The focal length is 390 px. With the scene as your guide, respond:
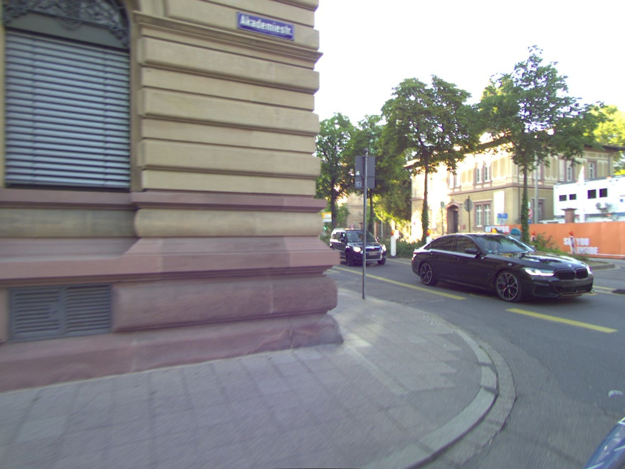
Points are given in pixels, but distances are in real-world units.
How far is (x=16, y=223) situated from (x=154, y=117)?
5.69ft

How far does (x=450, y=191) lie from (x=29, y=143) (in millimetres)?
43264

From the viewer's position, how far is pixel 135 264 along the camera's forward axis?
399cm

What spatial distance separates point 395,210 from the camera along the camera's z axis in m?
54.2

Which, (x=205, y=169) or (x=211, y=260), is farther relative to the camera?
(x=205, y=169)

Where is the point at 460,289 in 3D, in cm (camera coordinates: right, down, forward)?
(380, 134, 987)

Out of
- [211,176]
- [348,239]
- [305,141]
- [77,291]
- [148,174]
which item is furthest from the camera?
[348,239]

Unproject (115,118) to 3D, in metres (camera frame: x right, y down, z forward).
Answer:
(-2.30, -1.30, 4.55)

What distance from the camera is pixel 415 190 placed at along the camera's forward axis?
5091 centimetres

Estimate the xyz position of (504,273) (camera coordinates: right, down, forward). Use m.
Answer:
(4.27, 0.84, 8.59)

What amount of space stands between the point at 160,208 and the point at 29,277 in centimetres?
133

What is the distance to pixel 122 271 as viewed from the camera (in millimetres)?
3980

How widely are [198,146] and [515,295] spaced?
278 inches

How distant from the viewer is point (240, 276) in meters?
4.56

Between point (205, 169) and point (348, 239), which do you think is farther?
point (348, 239)

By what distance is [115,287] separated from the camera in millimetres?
4016

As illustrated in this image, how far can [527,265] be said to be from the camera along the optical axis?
25.9ft

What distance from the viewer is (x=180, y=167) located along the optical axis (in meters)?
4.41

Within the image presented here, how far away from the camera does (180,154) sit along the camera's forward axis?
171 inches

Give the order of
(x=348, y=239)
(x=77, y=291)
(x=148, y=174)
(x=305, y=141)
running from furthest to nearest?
(x=348, y=239)
(x=305, y=141)
(x=148, y=174)
(x=77, y=291)

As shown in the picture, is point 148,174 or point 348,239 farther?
point 348,239

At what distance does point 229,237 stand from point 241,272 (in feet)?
1.40

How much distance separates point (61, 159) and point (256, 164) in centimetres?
213
